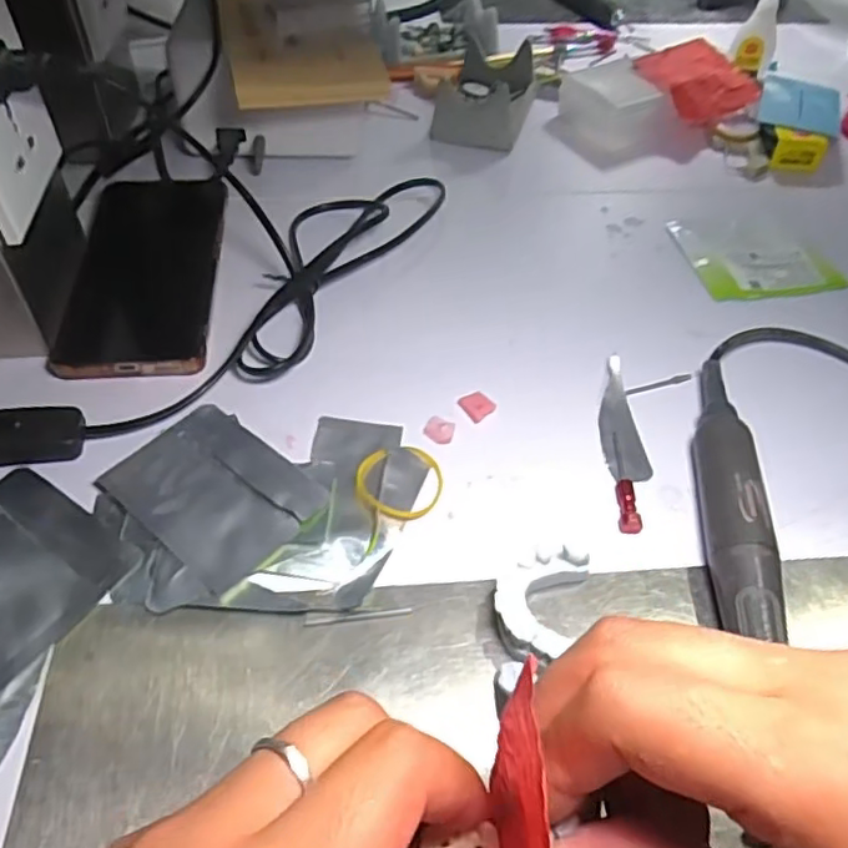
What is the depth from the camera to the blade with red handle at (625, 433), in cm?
35.9
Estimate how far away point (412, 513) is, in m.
0.339
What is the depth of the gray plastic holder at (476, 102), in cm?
57.2
